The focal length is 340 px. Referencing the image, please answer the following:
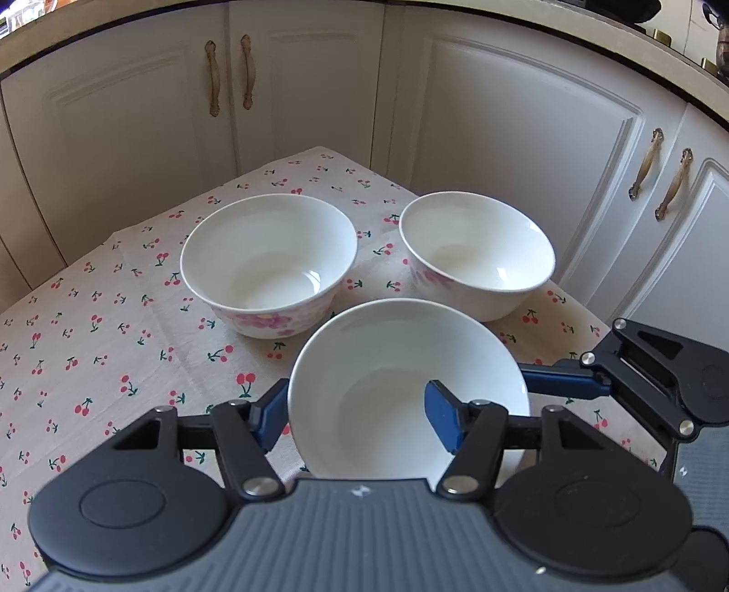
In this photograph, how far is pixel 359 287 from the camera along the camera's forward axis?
252 millimetres

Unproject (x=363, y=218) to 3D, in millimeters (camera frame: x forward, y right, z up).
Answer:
(307, 3, 81)

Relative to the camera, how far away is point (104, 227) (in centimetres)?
44.8

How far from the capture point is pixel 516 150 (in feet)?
1.83

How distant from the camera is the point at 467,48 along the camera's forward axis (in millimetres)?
491

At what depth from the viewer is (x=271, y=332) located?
19.0cm

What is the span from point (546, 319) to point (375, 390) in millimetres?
161

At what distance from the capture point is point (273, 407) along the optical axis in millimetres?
113

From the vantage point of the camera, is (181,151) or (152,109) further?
(181,151)

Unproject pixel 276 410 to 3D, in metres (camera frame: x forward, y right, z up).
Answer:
(0.116, -0.031, -0.038)

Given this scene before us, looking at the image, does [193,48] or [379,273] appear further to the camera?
[193,48]

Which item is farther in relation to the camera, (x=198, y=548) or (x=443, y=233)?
(x=443, y=233)

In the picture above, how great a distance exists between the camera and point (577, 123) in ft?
1.43

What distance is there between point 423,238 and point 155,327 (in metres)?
0.21

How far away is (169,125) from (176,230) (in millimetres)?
304

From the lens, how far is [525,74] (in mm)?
450

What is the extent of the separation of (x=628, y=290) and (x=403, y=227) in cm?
55.8

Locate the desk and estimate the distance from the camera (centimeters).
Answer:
(114, 346), 20.1 centimeters
